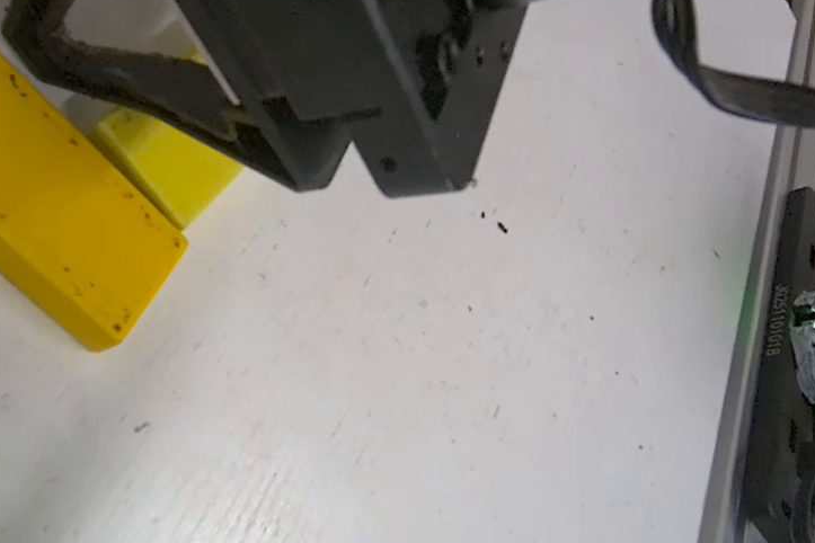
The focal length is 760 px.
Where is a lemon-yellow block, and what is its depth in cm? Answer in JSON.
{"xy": [169, 158], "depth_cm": 17.3}
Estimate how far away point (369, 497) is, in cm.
20.1
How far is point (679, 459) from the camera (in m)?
0.297
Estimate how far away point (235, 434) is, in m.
0.182
